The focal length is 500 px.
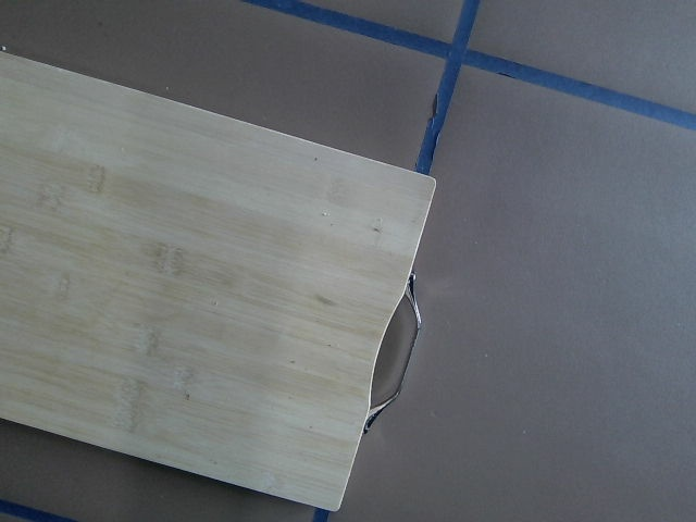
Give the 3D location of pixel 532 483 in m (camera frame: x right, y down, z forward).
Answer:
(0.132, 0.162, 0.362)

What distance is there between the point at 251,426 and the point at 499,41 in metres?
0.315

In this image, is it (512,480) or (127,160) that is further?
(512,480)

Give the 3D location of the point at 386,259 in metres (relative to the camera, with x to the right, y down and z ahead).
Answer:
(0.025, 0.000, 0.343)

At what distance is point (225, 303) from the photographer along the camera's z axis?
0.344 metres

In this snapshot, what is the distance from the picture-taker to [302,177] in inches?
13.28

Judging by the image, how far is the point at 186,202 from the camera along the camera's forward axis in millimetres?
338

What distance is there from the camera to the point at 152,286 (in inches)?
13.49

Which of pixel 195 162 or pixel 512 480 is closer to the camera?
pixel 195 162

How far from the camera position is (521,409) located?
1.176ft

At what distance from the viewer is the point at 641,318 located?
35.3cm

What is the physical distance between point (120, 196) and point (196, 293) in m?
0.082

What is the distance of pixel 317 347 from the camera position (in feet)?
1.139

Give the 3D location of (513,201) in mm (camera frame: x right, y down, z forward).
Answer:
(114, -40, 348)

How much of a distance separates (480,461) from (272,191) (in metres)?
0.241

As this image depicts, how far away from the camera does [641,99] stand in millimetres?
343

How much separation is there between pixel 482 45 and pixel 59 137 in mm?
291

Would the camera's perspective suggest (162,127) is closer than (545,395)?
Yes

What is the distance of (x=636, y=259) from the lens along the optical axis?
35.1 cm

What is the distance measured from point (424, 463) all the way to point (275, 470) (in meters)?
0.106

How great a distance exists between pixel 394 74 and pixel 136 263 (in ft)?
0.714
